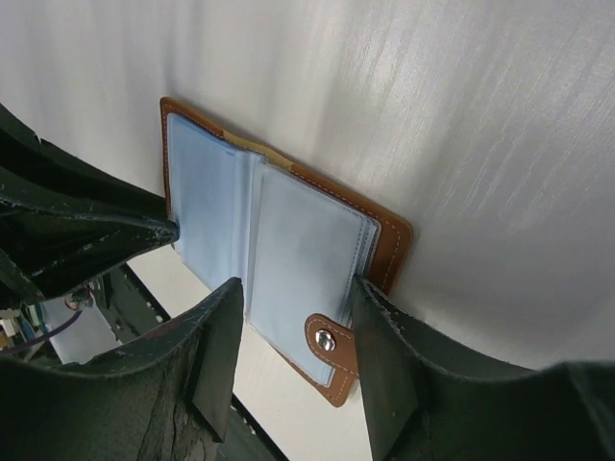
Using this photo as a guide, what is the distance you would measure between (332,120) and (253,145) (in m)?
0.046

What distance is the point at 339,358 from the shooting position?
0.165m

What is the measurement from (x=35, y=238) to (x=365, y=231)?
0.172 meters

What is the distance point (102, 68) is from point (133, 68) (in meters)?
0.048

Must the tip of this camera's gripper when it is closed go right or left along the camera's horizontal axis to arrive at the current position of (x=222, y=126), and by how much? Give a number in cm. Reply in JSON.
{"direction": "left", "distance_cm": 3.8}

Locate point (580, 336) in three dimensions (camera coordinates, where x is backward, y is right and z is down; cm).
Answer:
(-10.3, 7.6, 2.8)

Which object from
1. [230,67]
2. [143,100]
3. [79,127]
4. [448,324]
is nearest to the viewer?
[448,324]

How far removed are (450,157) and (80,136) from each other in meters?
0.337

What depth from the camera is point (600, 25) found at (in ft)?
0.267

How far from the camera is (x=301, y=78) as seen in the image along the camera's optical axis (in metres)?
0.143

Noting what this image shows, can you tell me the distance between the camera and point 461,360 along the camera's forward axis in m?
0.072

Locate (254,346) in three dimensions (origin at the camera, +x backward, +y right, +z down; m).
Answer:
(-0.233, -0.033, 0.070)

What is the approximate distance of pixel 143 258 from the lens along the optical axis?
31.8 cm

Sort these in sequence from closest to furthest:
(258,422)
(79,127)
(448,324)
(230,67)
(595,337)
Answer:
(595,337), (448,324), (230,67), (258,422), (79,127)

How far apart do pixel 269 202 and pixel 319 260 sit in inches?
1.39

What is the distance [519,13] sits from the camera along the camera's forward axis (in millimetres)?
90

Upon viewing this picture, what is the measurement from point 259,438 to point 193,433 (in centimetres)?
21.5

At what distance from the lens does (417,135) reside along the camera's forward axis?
0.387 ft

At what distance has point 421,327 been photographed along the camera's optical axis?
0.311 ft

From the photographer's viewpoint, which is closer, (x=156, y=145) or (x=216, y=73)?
(x=216, y=73)

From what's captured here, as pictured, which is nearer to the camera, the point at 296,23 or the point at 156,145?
the point at 296,23

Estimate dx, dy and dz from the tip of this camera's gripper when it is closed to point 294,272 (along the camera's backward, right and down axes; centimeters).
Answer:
(-2.2, -0.2, -0.3)

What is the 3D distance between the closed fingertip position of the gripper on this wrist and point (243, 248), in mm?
52

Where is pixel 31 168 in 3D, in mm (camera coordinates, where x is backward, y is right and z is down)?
(-189, -141, -33)

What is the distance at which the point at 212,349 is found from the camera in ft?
0.308

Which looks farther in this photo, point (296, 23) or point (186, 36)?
point (186, 36)

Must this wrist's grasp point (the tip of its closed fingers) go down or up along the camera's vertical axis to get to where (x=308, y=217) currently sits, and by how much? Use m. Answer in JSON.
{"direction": "up", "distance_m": 0.027}
